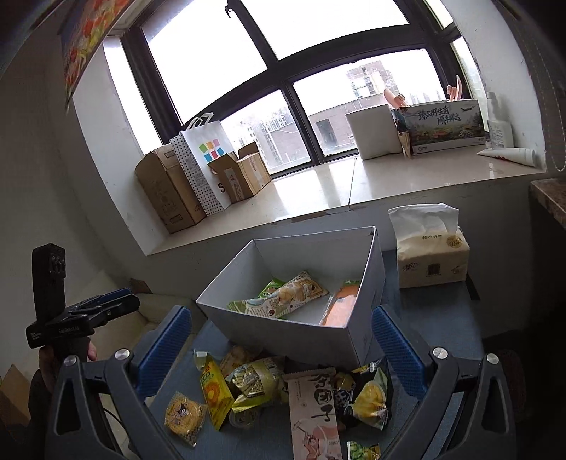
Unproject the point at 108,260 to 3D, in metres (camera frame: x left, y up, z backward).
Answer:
(1.120, -0.103, -1.107)

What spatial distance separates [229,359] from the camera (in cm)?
34.5

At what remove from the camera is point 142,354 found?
2.57 inches

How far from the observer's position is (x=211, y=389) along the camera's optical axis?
29.2cm

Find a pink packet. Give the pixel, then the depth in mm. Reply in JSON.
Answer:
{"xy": [313, 410], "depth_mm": 207}

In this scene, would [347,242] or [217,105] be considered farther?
[217,105]

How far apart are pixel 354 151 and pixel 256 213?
1.814 feet

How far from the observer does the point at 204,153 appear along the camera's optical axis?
2.841 feet

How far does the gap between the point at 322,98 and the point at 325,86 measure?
60mm

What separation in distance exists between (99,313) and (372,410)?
12.22 inches

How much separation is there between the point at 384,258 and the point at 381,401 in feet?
1.053

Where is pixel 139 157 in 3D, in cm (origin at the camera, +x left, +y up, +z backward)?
(72.6, 45.5, -89.7)

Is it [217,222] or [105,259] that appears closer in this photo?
[217,222]

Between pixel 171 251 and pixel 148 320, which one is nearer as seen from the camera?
pixel 171 251

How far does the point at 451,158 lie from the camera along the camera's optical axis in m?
0.431

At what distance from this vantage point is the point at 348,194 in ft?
1.626

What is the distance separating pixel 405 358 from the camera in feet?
0.225

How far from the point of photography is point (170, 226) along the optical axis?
99.3cm
